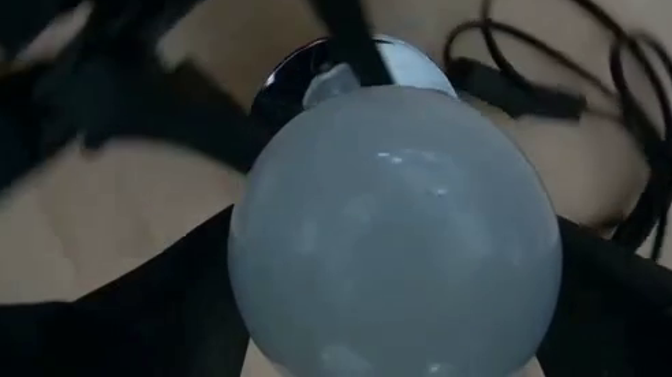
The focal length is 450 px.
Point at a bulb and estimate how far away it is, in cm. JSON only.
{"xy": [395, 236], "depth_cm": 7.1}
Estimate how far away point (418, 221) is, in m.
0.071
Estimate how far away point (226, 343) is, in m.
0.077
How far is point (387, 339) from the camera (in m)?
0.072
